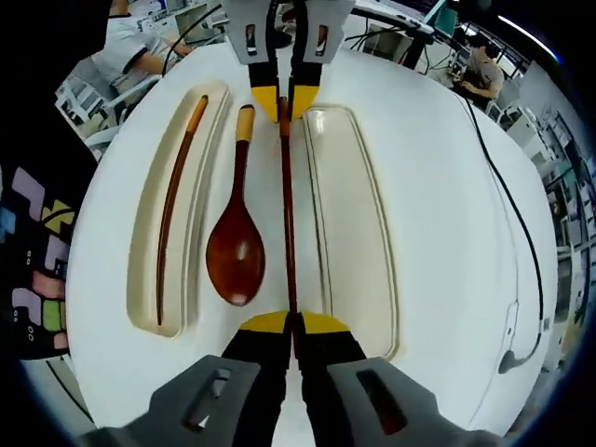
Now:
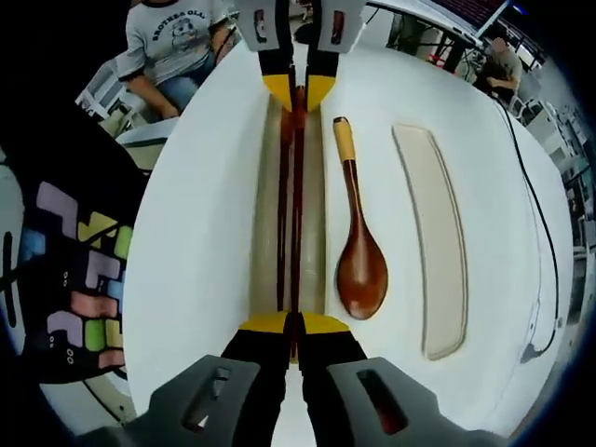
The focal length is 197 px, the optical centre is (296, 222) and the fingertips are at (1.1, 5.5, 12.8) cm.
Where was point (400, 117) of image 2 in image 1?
[319, 99]
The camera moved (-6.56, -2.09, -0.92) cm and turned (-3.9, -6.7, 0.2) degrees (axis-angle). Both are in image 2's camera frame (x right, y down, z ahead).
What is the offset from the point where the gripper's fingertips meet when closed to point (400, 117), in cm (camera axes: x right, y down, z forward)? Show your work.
In image 1: (319, 99)
Lens distortion: too large to triangulate
Depth ≈ 17.7 cm
Right of the camera ≈ 11.9 cm
Down from the camera ≈ -12.0 cm
From the fingertips = (right, down, depth) − fingertips = (11.9, -12.0, 17.7) − (1.1, 5.5, 12.8) = (10.8, -17.5, 4.9) cm
Is that point where the fingertips would close? no
